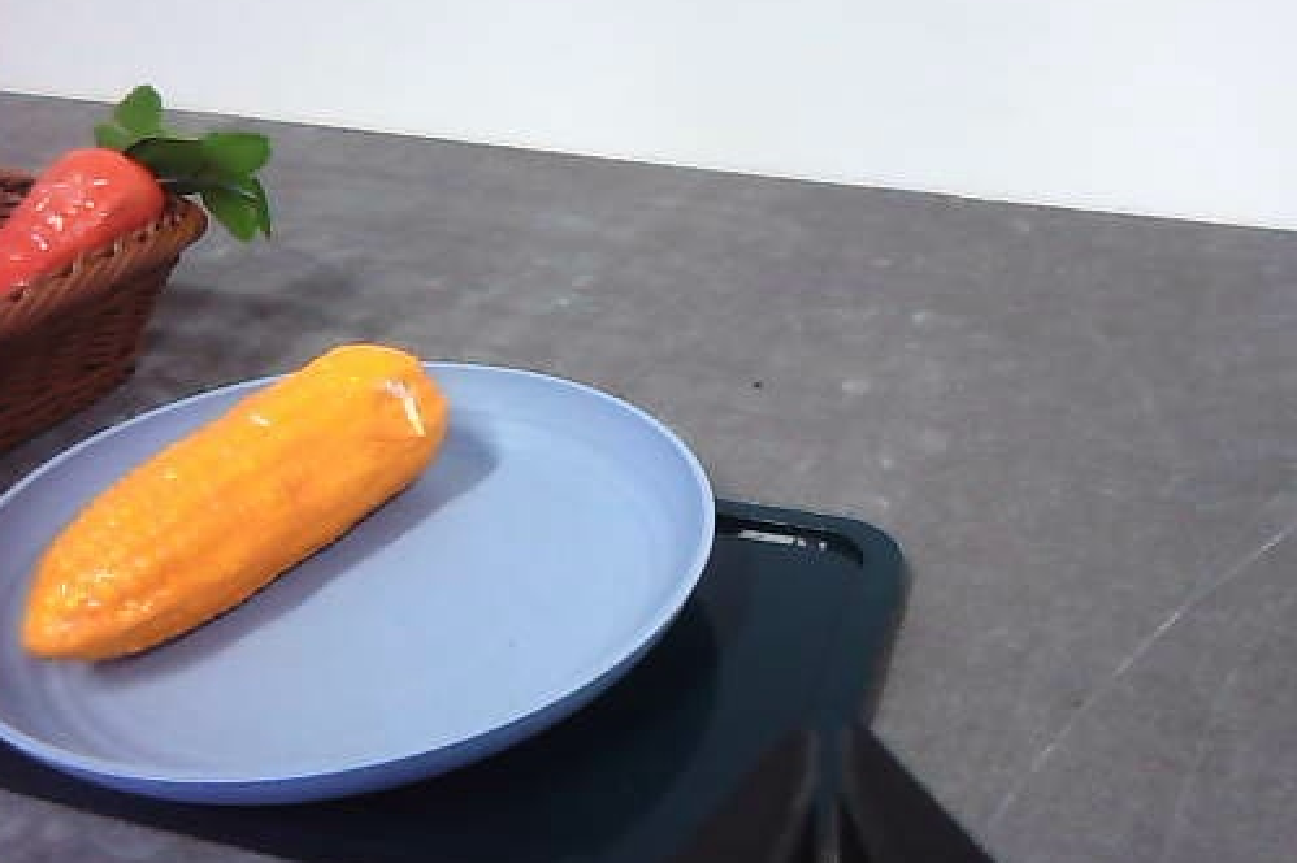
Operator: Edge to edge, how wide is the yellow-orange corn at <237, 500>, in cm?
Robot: From the image, the width of the yellow-orange corn at <237, 500> is estimated at 4.5 centimetres.
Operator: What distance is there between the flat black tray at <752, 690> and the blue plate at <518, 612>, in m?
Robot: Between the flat black tray at <752, 690> and the blue plate at <518, 612>, the distance is 0.073 metres.
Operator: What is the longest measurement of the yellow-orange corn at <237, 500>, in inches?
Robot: The estimate for the length of the yellow-orange corn at <237, 500> is 5.2 inches.
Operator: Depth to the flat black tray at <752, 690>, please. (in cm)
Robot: The estimated depth of the flat black tray at <752, 690> from the camera is 32.0 centimetres.
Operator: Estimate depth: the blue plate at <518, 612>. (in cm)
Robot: From where the picture was taken, the blue plate at <518, 612> is about 33.7 centimetres away.
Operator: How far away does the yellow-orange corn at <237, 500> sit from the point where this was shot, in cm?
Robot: The range from the camera to the yellow-orange corn at <237, 500> is 31.3 centimetres.
